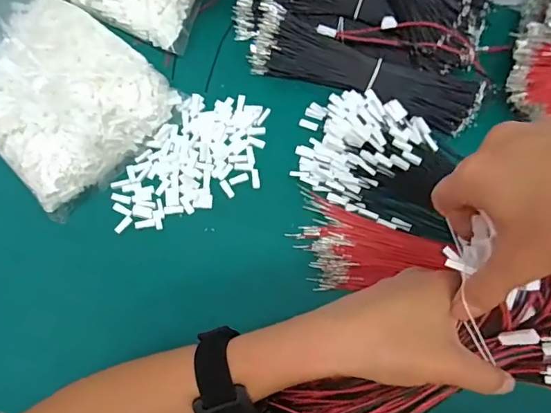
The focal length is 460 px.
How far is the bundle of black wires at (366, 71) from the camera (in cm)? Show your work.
Edge pixels: (255, 36), (479, 109)
Physical size ≈ 24.0 cm
Size in pixels = sqrt((479 - 255)^2 + (109 - 36)^2) = 236 px
Depth = focal length * physical size / size in pixels = 460 * 24.0 / 236 = 46.8 cm
